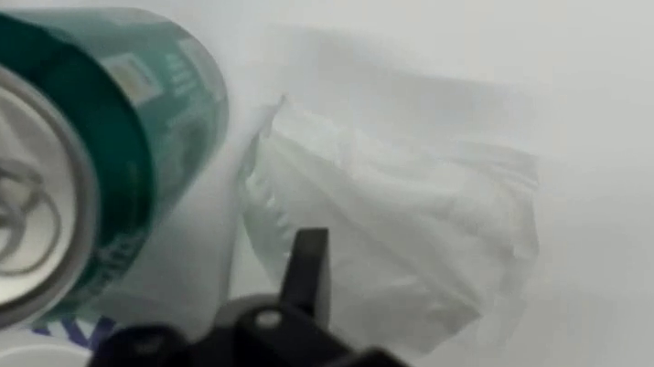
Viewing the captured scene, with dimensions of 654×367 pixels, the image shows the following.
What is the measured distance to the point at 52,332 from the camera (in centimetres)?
22.0

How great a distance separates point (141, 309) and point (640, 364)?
202mm

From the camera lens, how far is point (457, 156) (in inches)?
9.77

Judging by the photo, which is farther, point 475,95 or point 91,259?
point 475,95

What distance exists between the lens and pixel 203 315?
0.261 metres

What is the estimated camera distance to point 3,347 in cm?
25.5

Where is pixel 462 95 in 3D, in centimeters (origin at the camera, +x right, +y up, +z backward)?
(4.9, 3.2, -24.1)

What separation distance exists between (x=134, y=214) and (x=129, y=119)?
0.019 metres

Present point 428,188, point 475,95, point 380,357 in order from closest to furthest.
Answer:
point 380,357 → point 428,188 → point 475,95

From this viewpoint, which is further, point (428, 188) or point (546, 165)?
point (546, 165)

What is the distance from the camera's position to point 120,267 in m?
0.139

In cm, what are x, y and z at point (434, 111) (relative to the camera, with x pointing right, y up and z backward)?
(3.9, 2.6, -24.3)

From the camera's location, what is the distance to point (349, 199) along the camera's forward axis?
8.29 inches

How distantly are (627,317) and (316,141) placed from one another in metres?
0.150

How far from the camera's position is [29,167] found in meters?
0.122

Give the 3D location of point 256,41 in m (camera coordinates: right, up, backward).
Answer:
(-0.024, 0.049, -0.235)

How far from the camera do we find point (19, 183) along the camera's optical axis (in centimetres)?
12.3

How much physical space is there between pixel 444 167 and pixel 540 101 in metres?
0.051

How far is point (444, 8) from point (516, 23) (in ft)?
0.088

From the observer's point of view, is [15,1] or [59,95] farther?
[15,1]

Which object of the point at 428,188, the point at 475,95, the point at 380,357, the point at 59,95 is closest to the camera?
the point at 380,357

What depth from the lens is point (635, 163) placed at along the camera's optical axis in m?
0.249

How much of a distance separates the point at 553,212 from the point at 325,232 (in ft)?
0.434
